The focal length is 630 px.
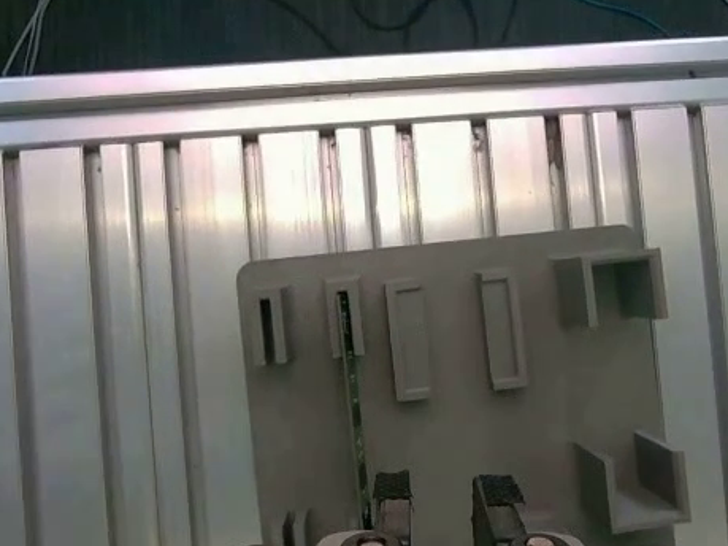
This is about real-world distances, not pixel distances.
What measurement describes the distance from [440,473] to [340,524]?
2.16 inches

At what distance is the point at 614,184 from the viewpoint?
326mm

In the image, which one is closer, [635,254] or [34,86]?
[635,254]

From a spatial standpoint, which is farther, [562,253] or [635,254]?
[562,253]

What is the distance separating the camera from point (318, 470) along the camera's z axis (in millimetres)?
314

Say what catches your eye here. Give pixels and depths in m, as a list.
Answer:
- grey fixture plate [530,278]: 0.316 m

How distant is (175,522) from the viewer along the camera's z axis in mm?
320

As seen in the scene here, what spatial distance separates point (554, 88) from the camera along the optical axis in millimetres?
326

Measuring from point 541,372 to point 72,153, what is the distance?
0.262 metres

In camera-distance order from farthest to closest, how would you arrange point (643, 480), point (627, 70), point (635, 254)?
point (627, 70) > point (643, 480) > point (635, 254)

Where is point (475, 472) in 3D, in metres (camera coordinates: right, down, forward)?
(0.056, 0.099, 0.314)

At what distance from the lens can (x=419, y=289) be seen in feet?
1.006

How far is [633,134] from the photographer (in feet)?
1.073

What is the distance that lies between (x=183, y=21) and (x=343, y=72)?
37.72 inches

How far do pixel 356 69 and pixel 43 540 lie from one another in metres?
0.283

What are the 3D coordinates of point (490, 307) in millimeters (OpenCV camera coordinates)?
(63, 17, 308)

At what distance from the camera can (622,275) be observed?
12.22 inches

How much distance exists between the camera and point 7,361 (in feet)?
1.053
